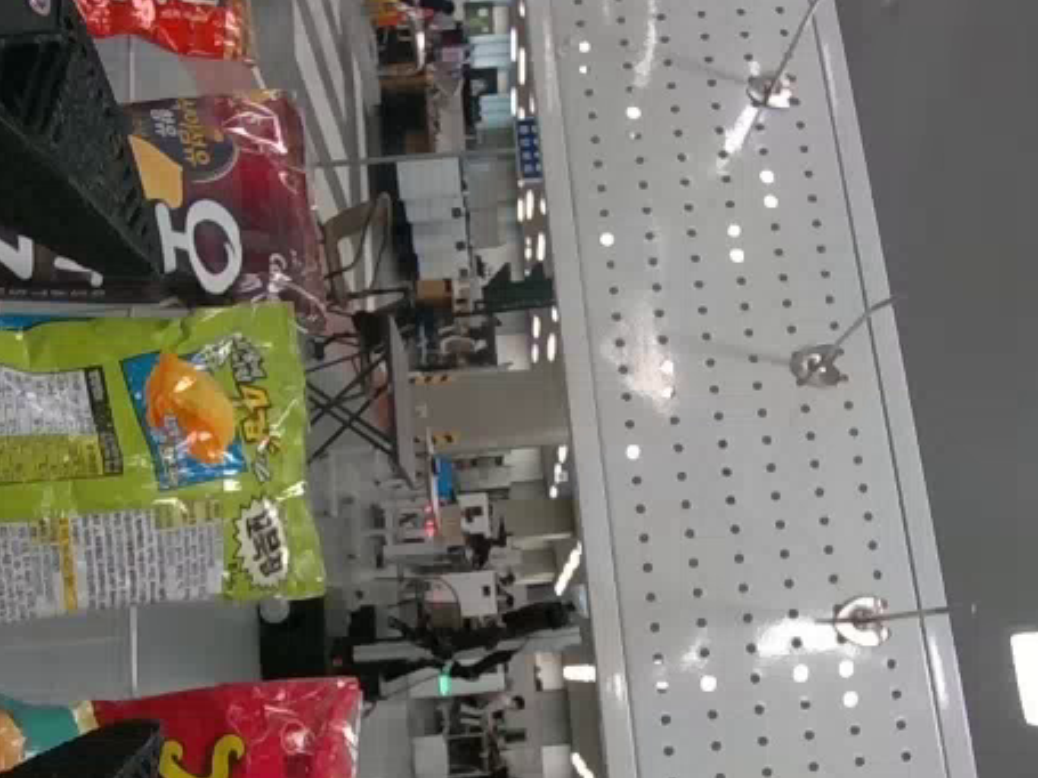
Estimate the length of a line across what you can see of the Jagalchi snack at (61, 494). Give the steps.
Physical size ~ 14.3 cm
Endpoints: (44, 320), (74, 613)
Size in pixels = sqrt((74 - 44)**2 + (613 - 320)**2) = 295 px
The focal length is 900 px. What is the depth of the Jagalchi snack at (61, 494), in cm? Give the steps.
Depth = focal length * physical size / size in pixels = 900 * 14.3 / 295 = 43.6 cm
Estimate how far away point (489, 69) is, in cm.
723.3
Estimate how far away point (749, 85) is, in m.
0.542
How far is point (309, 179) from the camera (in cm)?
53.6
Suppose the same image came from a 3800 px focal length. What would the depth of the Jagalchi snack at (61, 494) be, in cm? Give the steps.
Depth = focal length * physical size / size in pixels = 3800 * 14.3 / 295 = 184.2 cm
